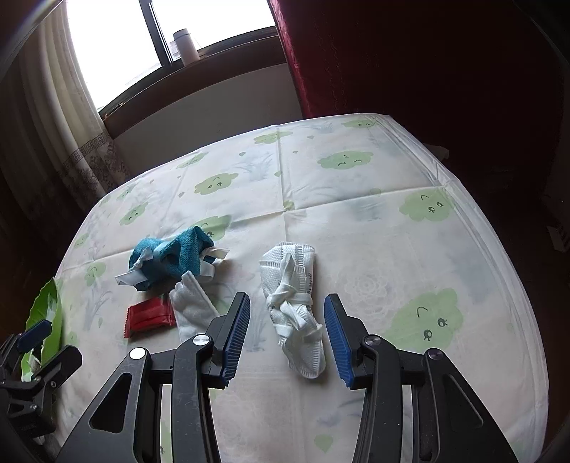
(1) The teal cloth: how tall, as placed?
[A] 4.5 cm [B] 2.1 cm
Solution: [A]
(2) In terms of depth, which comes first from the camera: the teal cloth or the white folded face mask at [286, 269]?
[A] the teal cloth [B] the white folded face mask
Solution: [B]
